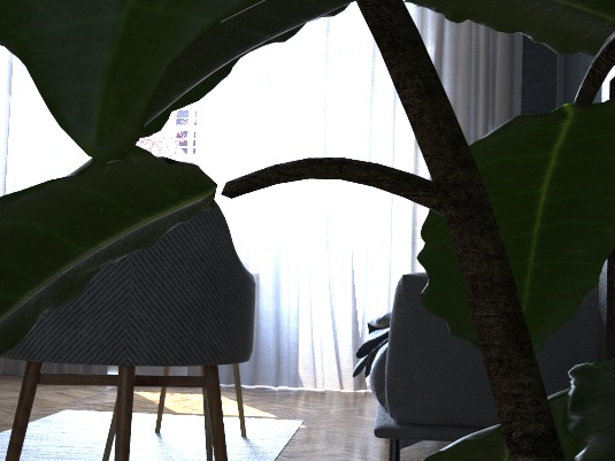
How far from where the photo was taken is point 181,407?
459 cm

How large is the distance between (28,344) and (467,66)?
151 inches

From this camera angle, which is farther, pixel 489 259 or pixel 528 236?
pixel 528 236

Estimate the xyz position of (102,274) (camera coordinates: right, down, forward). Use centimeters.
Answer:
(-46, 10, 230)

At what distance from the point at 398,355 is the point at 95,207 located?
2.24 m

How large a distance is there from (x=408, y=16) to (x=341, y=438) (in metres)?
3.56

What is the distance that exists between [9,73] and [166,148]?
3.29 feet

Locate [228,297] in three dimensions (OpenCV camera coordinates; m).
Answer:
(-0.19, 0.16, 2.45)

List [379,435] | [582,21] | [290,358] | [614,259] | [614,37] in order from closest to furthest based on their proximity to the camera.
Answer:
[614,37]
[582,21]
[614,259]
[379,435]
[290,358]

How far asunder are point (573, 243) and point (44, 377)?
2.26 meters

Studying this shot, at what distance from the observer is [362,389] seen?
5.62m

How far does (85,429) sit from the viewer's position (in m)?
3.78

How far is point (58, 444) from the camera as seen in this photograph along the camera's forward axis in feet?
11.2

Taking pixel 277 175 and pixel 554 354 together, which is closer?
pixel 277 175

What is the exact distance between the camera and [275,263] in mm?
5697

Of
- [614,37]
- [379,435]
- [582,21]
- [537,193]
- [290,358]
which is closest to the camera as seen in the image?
[614,37]

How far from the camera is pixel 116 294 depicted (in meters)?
2.31

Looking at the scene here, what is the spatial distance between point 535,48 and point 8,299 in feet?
19.2

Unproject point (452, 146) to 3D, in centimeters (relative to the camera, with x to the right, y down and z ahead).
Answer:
(5, -3, 32)

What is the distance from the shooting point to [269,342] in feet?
18.6

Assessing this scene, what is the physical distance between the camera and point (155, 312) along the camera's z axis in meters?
2.33

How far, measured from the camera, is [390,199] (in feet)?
18.7

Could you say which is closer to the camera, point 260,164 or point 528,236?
point 528,236
